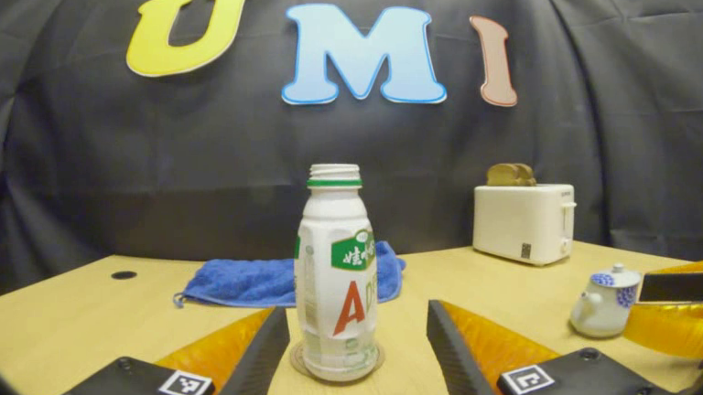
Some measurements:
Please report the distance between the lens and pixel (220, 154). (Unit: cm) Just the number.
56.4

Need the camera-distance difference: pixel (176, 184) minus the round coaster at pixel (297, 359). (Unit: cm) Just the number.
31.3

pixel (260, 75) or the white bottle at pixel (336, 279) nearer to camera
white bottle at pixel (336, 279)

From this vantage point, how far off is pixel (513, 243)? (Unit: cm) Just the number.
50.4

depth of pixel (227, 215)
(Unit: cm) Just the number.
57.3

